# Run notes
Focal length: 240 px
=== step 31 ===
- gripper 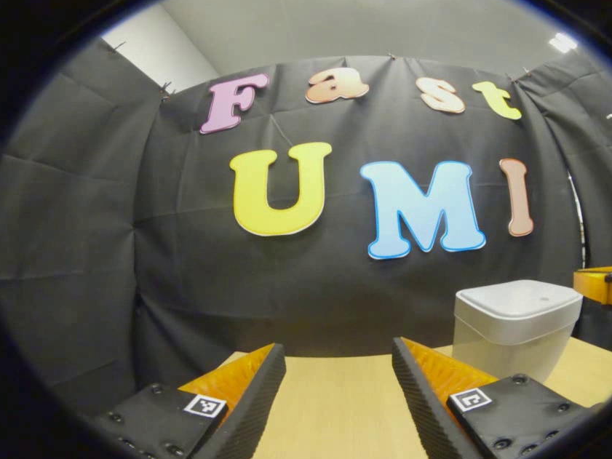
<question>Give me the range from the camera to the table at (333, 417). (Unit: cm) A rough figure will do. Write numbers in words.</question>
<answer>Twenty-two centimetres</answer>
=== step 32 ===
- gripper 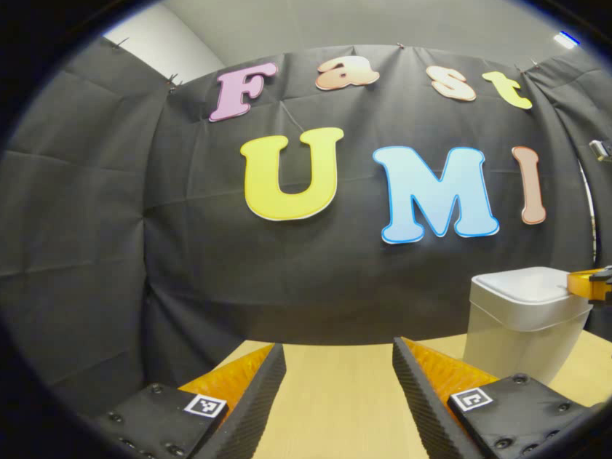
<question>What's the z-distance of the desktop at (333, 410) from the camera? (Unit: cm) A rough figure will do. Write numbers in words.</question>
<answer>Twenty-four centimetres</answer>
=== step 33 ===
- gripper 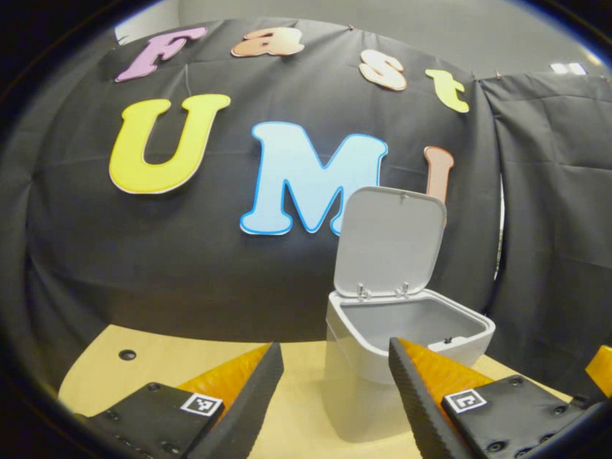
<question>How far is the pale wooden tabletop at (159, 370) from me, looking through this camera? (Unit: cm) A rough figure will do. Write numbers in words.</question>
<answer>Thirty-eight centimetres</answer>
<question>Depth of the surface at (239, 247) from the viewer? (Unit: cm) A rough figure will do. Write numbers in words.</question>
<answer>Fifty-eight centimetres</answer>
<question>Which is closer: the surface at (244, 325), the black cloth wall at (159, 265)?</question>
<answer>The black cloth wall at (159, 265)</answer>
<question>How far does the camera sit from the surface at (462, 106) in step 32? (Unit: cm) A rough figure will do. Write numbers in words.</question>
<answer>Forty-two centimetres</answer>
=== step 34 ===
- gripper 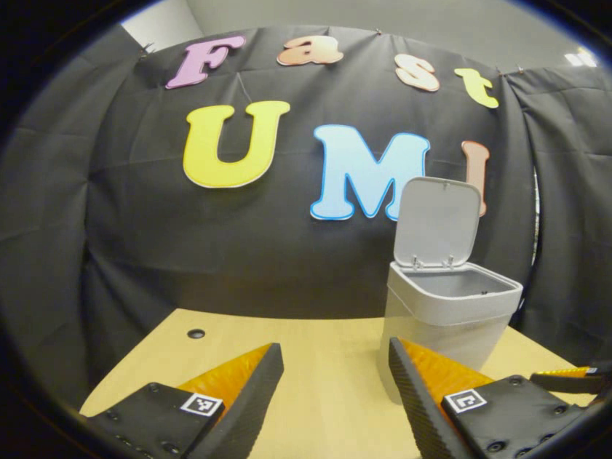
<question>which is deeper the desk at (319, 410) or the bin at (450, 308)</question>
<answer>The desk</answer>
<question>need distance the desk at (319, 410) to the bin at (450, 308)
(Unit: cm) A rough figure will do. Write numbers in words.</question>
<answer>Thirty-one centimetres</answer>
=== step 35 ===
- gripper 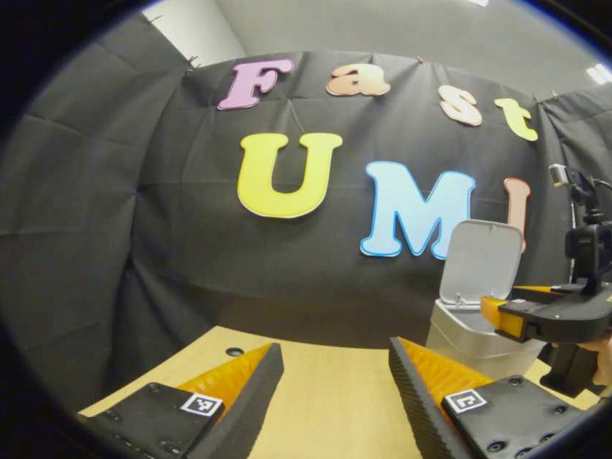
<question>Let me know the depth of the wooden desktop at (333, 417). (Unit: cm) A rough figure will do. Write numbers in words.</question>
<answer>Thirty-two centimetres</answer>
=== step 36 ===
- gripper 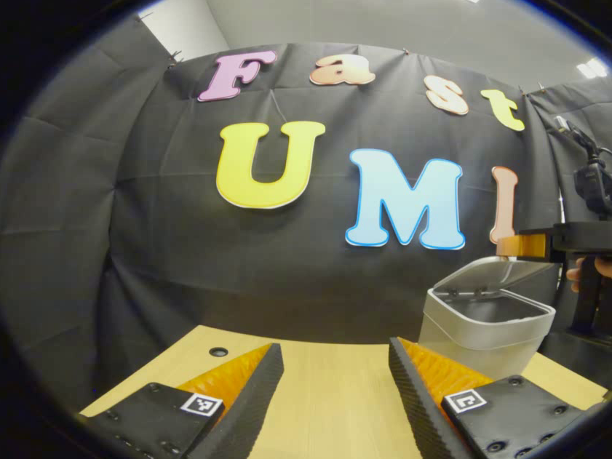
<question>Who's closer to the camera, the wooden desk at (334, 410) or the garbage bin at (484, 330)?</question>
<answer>The garbage bin</answer>
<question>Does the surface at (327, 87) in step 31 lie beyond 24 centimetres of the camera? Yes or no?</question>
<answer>Yes</answer>
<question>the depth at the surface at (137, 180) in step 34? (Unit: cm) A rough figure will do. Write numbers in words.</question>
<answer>Sixty-three centimetres</answer>
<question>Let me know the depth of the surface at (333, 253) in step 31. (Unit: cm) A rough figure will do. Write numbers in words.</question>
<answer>Forty-eight centimetres</answer>
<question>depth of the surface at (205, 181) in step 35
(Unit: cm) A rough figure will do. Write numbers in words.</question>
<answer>Seventy-five centimetres</answer>
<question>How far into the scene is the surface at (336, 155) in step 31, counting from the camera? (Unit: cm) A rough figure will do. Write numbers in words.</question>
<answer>Fifty centimetres</answer>
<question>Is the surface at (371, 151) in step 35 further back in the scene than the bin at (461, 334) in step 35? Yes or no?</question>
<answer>Yes</answer>
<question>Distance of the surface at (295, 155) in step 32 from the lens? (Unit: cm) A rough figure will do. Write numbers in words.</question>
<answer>Fifty centimetres</answer>
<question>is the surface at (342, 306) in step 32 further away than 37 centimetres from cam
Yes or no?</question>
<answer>Yes</answer>
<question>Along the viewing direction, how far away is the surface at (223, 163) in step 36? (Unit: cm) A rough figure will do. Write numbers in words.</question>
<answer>Sixty-eight centimetres</answer>
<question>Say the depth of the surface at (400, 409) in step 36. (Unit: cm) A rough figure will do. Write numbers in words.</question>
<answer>Thirty-two centimetres</answer>
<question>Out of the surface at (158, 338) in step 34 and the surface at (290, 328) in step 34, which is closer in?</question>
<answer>The surface at (158, 338) in step 34</answer>
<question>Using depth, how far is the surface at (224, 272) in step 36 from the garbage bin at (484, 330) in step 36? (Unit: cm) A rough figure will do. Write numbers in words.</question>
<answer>Sixty-eight centimetres</answer>
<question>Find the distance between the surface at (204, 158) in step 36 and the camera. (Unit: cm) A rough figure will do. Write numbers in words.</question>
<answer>Sixty-eight centimetres</answer>
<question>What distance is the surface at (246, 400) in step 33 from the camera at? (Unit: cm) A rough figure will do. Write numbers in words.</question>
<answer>Seven centimetres</answer>
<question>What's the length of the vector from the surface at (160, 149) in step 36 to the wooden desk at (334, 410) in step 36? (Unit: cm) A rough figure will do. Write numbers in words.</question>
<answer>One hundred one centimetres</answer>
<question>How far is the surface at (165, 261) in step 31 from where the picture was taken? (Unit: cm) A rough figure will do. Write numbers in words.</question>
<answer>Fifty-six centimetres</answer>
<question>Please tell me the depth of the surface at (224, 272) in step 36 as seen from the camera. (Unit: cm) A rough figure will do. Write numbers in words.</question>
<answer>Sixty-nine centimetres</answer>
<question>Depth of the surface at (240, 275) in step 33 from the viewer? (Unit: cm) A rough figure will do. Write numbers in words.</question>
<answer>Fifty-nine centimetres</answer>
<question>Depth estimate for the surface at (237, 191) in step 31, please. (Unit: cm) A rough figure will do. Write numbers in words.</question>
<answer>Fifty-two centimetres</answer>
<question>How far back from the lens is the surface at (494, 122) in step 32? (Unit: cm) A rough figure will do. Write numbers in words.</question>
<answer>Forty centimetres</answer>
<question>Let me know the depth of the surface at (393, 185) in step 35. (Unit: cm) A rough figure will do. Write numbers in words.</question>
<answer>Sixty-nine centimetres</answer>
